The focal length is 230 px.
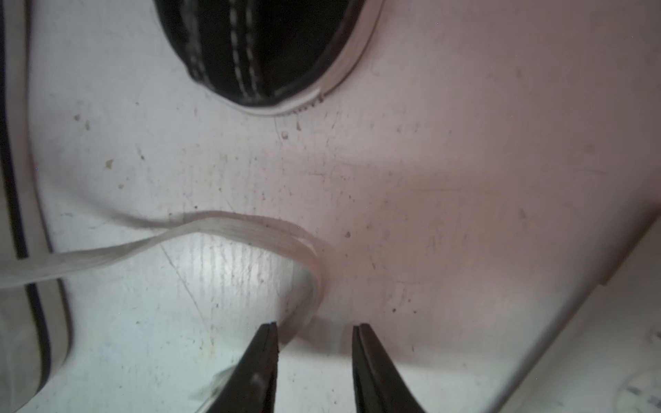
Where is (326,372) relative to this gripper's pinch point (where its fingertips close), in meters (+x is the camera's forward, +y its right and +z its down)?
(0.016, 0.003, 0.024)

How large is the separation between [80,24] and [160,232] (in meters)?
0.079

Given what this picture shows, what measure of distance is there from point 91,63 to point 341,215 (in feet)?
0.365

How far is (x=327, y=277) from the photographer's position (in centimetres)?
10.2

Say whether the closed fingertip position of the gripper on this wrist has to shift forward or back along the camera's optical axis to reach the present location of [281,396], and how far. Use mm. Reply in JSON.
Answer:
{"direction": "forward", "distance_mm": 20}

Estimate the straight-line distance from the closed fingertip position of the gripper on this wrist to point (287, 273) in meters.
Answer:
0.028

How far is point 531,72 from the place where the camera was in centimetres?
8.4

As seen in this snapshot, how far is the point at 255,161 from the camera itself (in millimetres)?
93

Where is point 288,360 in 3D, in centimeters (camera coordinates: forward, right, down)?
(11.1, -1.5, 6.9)

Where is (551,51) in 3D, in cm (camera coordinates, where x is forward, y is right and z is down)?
(8.3, 8.3, -5.2)

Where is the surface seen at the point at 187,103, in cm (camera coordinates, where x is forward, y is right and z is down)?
(9.0, -5.1, -3.7)

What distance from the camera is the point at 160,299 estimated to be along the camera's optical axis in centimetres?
10.7

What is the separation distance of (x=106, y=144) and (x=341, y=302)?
11.6 cm

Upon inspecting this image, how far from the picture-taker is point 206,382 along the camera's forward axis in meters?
0.115

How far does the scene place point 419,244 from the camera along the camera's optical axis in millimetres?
97

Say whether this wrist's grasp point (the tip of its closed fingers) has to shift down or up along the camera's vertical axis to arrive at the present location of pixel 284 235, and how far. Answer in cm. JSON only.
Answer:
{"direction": "up", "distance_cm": 3.9}

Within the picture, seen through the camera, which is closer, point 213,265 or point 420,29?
point 420,29

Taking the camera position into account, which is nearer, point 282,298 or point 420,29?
point 420,29

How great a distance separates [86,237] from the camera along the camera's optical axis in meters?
0.103

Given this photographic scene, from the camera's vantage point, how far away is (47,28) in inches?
3.44

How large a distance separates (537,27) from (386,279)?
0.337 feet

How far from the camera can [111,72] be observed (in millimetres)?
89

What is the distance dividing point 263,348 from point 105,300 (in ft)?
0.285

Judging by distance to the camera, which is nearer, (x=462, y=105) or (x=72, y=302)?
(x=462, y=105)
